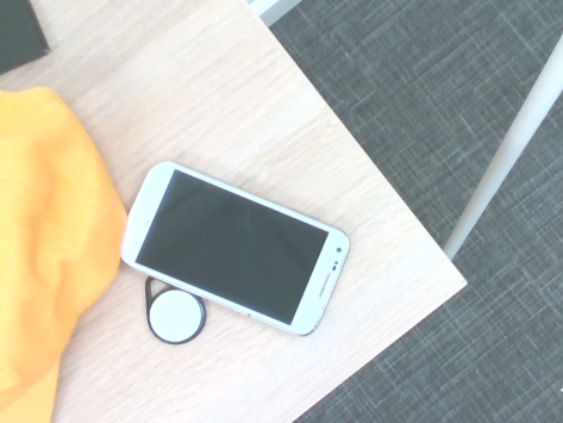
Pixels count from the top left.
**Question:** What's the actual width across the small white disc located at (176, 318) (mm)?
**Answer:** 32 mm

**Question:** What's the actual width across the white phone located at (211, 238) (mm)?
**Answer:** 66 mm

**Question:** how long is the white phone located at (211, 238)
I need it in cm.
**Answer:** 13 cm

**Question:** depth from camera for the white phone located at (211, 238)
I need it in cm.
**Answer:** 43 cm

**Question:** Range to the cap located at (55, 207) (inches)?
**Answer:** 15 in

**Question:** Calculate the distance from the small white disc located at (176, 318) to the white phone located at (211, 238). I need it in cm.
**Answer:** 5 cm

